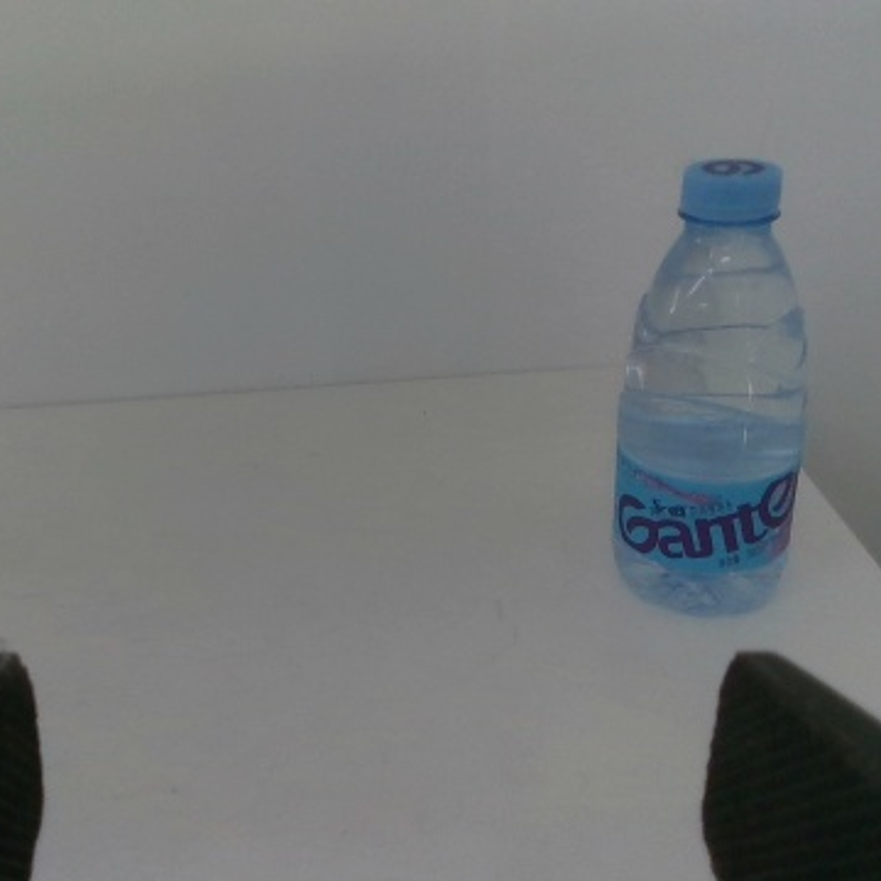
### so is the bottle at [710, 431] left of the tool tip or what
no

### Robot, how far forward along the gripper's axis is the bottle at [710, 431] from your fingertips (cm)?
Still 25.9 centimetres.

